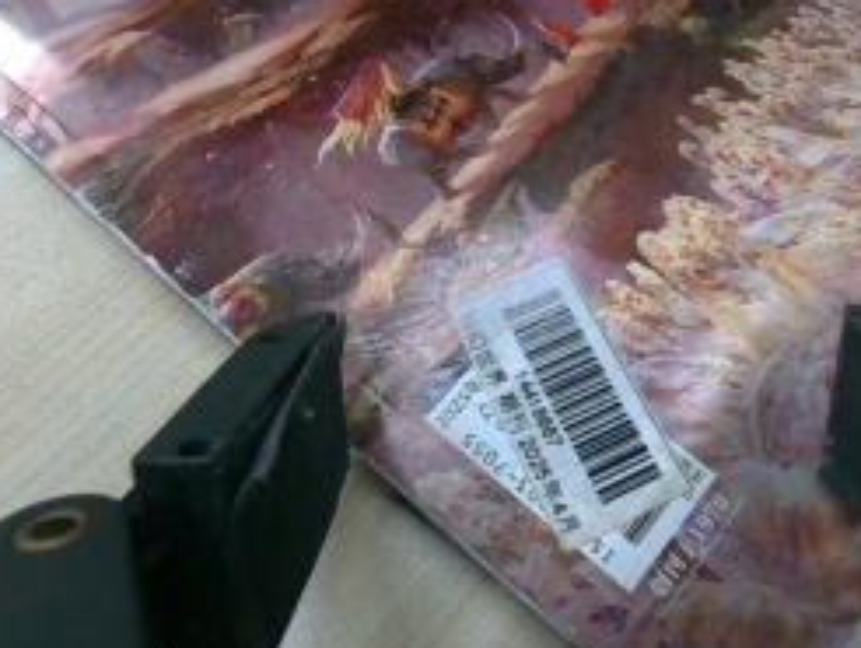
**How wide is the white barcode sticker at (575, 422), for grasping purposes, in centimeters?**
About 2 centimeters

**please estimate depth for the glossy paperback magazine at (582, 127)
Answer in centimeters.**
About 13 centimeters

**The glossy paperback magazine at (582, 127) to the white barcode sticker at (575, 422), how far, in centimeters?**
About 5 centimeters

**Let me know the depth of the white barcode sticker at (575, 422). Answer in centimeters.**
About 11 centimeters

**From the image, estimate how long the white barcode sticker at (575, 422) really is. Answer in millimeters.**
About 40 millimeters

